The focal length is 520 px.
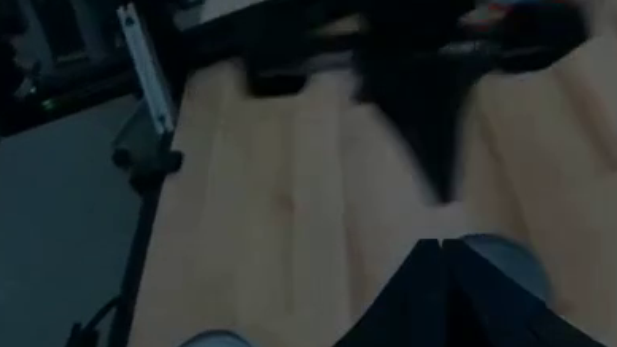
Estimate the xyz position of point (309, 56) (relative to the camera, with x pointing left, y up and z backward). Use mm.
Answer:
(-1, 58, -260)

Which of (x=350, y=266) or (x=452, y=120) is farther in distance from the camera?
(x=350, y=266)

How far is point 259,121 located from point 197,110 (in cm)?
10.3

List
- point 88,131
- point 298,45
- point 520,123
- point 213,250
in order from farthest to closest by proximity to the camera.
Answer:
point 88,131, point 213,250, point 520,123, point 298,45

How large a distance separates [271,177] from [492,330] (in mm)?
454

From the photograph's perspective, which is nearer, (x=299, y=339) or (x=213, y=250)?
(x=299, y=339)

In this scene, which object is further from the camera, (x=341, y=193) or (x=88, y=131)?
(x=88, y=131)

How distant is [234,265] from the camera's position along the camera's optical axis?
0.461 metres

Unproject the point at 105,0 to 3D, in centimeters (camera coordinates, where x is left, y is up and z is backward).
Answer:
(22.7, 19.6, -62.5)

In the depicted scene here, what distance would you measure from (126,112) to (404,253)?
0.459 meters

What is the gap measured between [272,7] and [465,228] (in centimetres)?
43.6

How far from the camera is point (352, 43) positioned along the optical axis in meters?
0.270

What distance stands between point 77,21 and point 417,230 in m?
1.645

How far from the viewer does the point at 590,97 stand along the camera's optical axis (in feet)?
1.349

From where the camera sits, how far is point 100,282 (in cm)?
51.7

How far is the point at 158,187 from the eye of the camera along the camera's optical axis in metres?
0.577

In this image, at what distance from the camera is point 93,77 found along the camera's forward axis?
761 millimetres

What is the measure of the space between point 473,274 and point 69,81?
791 mm

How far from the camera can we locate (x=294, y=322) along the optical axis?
399 millimetres

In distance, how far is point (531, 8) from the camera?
0.866 ft

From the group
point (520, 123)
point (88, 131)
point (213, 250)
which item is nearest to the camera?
point (520, 123)

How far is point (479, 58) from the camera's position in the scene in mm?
261

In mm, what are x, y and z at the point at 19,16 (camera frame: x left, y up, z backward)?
(887, 488, -1752)
